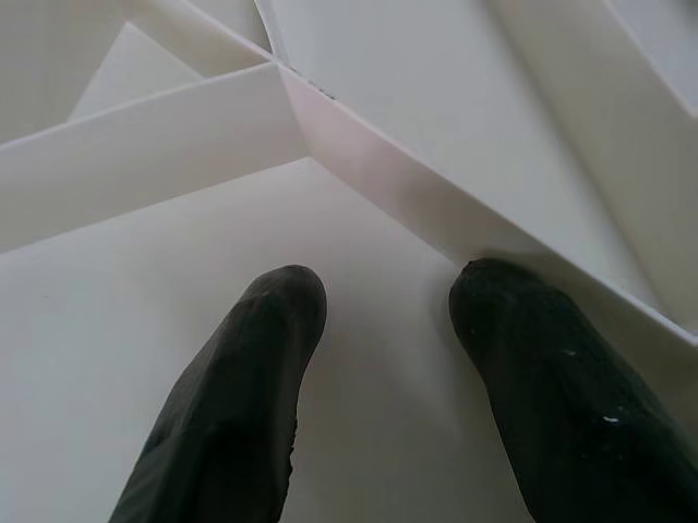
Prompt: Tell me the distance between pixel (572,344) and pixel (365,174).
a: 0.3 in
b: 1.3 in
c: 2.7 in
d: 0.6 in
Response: c: 2.7 in

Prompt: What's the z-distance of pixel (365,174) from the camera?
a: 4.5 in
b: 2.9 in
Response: a: 4.5 in

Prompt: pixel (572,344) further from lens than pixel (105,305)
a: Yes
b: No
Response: b: No

